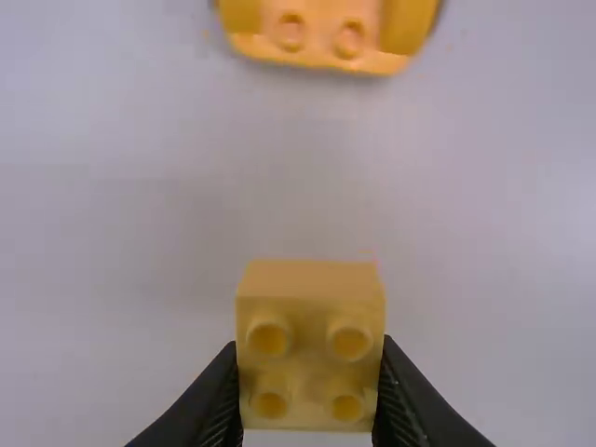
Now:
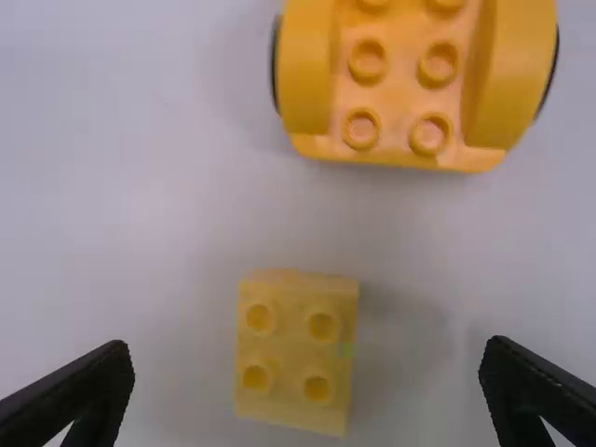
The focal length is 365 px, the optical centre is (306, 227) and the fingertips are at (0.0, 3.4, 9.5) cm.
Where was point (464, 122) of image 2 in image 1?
[379, 27]
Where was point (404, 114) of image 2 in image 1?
[328, 17]
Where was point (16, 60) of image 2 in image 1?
out of view
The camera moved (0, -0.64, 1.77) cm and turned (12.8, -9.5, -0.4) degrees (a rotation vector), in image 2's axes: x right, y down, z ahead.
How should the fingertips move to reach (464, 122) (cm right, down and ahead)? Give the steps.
Same point in image 1: (379, 27)
Lens distortion: small
With the camera's turn undone = (379, 27) rotated by (-12.8, 9.5, 0.4) degrees = (436, 117)
Shift in x = 436 - 464 = -28 px
Pixels from centre = 436 - 306 = 130 px
Depth = (focal length * move right - pixels from centre * move ahead) / shift = (365 * 0 - 130 * 1.77) / (-28) = (0 - 230.1) / (-28) = -230.1 / (-28) = 8.2 cm
Right of the camera = (x - centre x) * depth / focal length = (464 - 306) * 8.2 / 365 = 3.5 cm
Down from the camera = (y - centre y) * depth / focal length = (122 - 227) * 8.2 / 365 = -2.4 cm
Offset = (right, down, depth) - fingertips = (3.5, -2.4, 8.2) - (0.0, 3.4, 9.5) = (3.5, -5.8, -1.3) cm
Would closing now pinch that exact spot? no
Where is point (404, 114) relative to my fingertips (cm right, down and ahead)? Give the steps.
Same point in image 1: (328, 17)
Lens distortion: small
With the camera's turn undone = (328, 17) rotated by (-12.8, 9.5, 0.4) degrees = (386, 112)
Shift in x = 386 - 404 = -18 px
Pixels from centre = 386 - 306 = 80 px
Depth = (focal length * move right - pixels from centre * move ahead) / shift = (365 * 0 - 80 * 1.77) / (-18) = (0 - 141.6) / (-18) = -141.6 / (-18) = 7.9 cm
Right of the camera = (x - centre x) * depth / focal length = (404 - 306) * 7.9 / 365 = 2.1 cm
Down from the camera = (y - centre y) * depth / focal length = (114 - 227) * 7.9 / 365 = -2.4 cm
Offset = (right, down, depth) - fingertips = (2.1, -2.4, 7.9) - (0.0, 3.4, 9.5) = (2.1, -5.8, -1.6) cm
Would closing now pinch that exact spot? no
